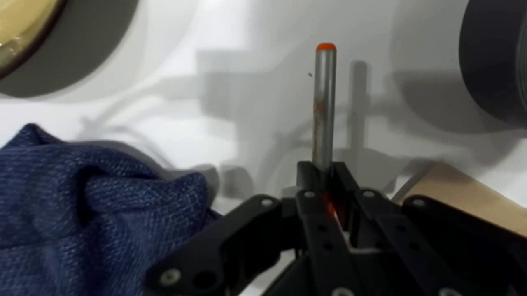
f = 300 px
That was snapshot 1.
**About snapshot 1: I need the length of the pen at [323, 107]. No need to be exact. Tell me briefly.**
Physically, the pen at [323, 107] is about 6cm in length.

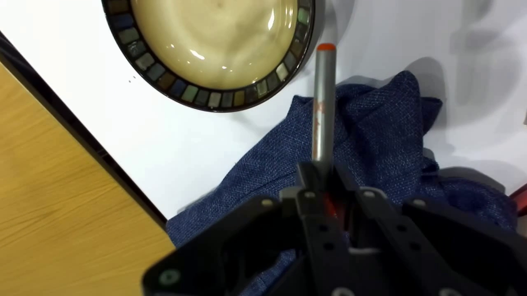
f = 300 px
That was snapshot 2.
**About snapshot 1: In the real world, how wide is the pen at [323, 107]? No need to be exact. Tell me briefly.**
For the pen at [323, 107], the width is 1cm.

